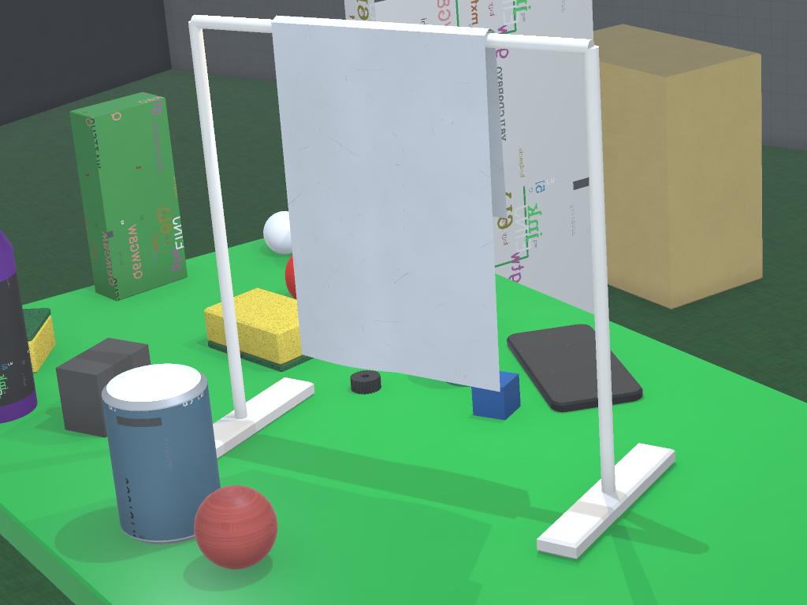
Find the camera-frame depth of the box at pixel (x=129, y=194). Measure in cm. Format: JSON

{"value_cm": 174}

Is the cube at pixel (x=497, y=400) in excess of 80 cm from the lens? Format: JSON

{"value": true}

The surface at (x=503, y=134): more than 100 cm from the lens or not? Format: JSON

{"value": true}

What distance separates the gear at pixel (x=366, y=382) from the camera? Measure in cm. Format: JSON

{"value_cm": 151}

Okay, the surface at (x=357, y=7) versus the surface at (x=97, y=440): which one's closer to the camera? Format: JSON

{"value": "surface at (x=97, y=440)"}

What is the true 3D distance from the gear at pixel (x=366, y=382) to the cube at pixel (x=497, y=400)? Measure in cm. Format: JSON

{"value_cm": 12}

